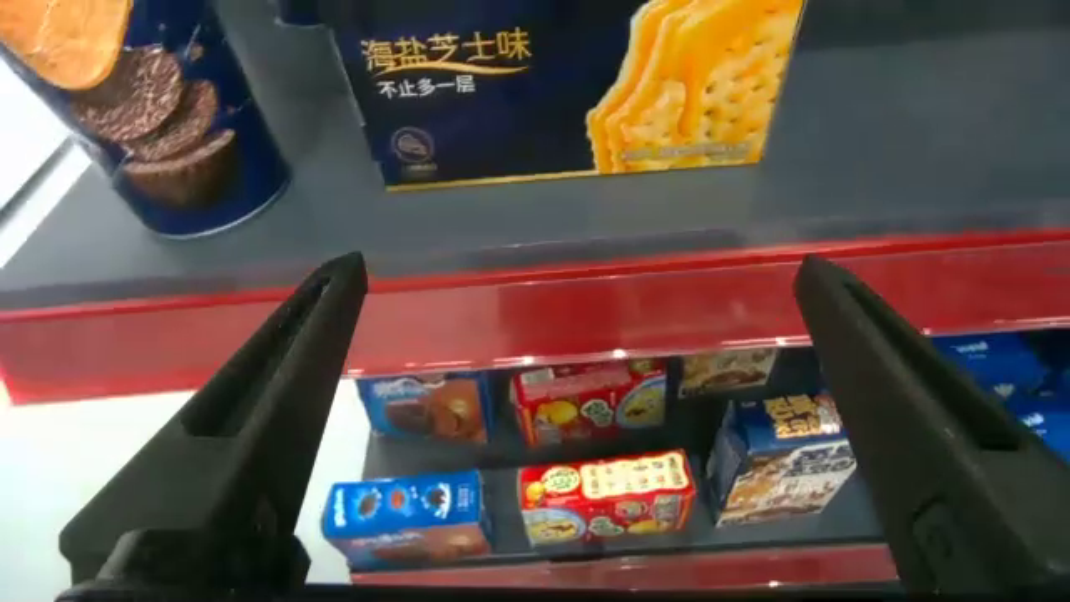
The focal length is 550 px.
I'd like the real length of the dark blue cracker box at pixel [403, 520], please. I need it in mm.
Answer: Roughly 130mm
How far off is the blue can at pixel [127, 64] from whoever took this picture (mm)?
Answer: Roughly 175mm
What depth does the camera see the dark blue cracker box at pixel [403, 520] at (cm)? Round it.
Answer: Roughly 43cm
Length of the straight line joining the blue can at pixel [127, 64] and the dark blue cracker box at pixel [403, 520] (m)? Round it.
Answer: Roughly 0.36m
